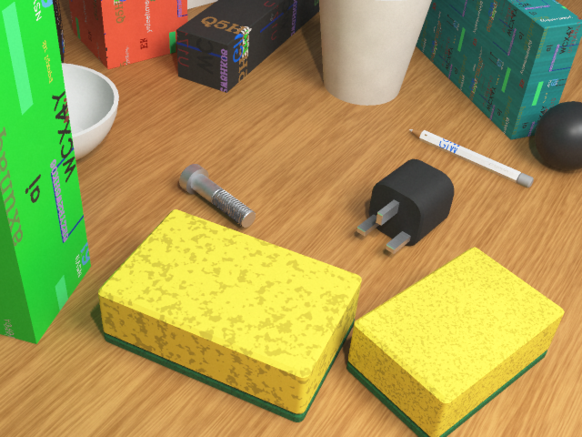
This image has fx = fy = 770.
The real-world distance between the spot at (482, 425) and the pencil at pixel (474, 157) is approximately twenty-two centimetres.
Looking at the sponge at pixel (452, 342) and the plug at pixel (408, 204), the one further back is the plug.
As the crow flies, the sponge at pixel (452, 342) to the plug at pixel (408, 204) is eleven centimetres.
